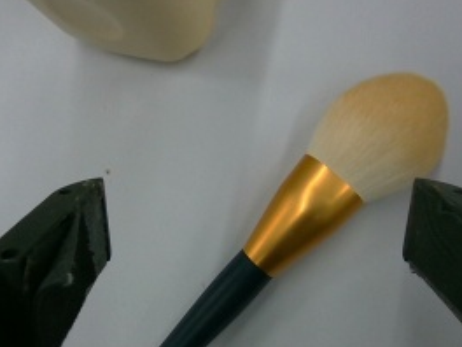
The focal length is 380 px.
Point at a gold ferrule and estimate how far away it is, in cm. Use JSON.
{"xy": [315, 202], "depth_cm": 13.9}
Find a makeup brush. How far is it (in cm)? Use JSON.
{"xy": [375, 149], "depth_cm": 13.3}
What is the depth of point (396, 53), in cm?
16.9
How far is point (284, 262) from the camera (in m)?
0.14
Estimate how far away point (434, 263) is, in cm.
7.9
